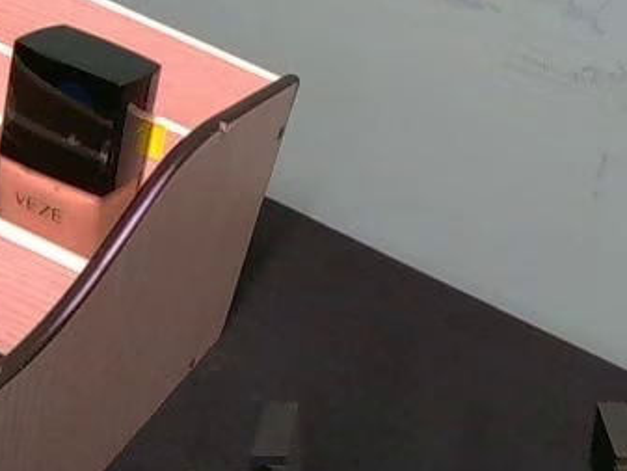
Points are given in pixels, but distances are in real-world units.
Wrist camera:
Judging from the image, how far is pixel <201, 229> from pixel <45, 2>?
Straight line: 5.1 inches.
Report the depth value at pixel <440, 203>.
Looks like 18.2 inches.
Find the distance between pixel <201, 229> and the camera.
I'd say 10.5 inches.
I want to know how far pixel <45, 434> is from the camera.
Looks like 8.7 inches.
Pixel <45, 2> — depth?
It's 12.4 inches away.
Distance from camera to pixel <540, 181>: does it exceed 9 inches?
Yes.
